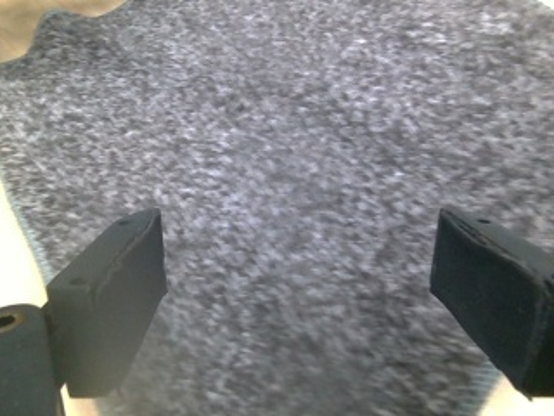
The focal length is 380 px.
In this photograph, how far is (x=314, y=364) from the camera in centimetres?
10.6

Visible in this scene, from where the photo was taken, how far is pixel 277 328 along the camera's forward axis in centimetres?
10.7

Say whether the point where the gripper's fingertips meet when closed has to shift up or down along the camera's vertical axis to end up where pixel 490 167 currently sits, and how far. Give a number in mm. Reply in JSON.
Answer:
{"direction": "up", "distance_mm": 22}

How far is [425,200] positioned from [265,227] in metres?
0.059

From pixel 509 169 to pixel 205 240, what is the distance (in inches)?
4.63

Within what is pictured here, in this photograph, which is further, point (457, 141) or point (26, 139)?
point (26, 139)

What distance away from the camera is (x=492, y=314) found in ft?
0.248

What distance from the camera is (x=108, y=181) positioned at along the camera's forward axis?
166 mm

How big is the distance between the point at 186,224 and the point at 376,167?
8.0 cm

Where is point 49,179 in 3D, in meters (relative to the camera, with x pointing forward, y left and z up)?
(0.170, 0.105, 0.013)

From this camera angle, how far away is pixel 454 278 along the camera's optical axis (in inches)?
3.43

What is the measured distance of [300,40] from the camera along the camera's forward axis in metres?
0.211

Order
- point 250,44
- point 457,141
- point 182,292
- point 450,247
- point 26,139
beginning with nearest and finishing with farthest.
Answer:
point 450,247 < point 182,292 < point 457,141 < point 26,139 < point 250,44

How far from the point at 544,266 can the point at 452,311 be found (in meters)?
0.026

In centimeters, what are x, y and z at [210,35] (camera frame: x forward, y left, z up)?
(22.2, 4.0, 10.3)

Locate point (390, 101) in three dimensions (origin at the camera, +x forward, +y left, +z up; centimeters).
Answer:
(17.7, -5.3, 5.0)

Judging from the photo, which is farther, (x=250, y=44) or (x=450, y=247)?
(x=250, y=44)

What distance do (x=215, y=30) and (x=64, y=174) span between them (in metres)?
0.122

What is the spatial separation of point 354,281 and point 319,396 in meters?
0.035

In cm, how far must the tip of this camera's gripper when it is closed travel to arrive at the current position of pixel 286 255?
1.8

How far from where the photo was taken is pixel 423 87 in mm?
180

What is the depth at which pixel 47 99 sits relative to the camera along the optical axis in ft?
0.667

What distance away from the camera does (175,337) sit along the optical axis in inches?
4.26

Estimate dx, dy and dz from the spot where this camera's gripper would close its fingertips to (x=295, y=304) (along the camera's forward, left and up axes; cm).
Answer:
(0.0, 0.0, -2.2)

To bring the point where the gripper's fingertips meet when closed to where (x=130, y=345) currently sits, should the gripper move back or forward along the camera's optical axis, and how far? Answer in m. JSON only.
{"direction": "back", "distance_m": 0.035}

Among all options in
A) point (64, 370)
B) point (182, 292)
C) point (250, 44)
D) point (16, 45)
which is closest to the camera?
point (64, 370)

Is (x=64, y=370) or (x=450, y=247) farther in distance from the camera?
(x=450, y=247)
